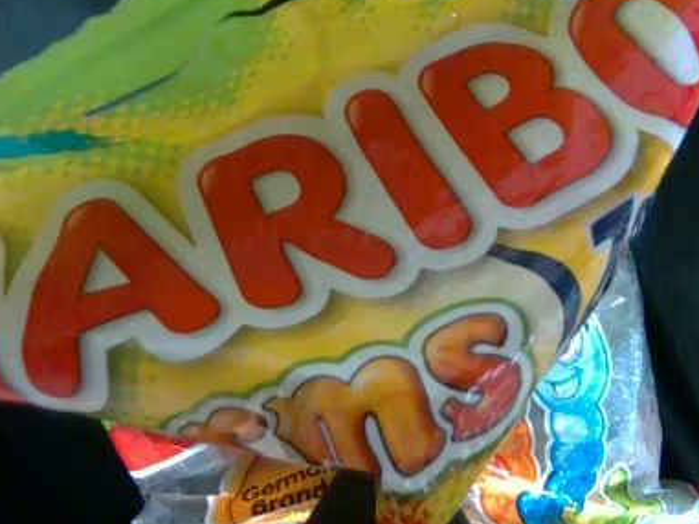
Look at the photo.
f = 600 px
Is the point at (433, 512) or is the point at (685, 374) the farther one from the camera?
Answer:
The point at (685, 374)
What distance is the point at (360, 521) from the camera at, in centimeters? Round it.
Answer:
7 cm
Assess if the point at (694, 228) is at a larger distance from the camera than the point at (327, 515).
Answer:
Yes
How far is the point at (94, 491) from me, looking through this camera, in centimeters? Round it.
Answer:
19 cm
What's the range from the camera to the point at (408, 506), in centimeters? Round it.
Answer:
7 cm
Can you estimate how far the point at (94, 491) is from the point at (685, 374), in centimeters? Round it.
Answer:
17 cm
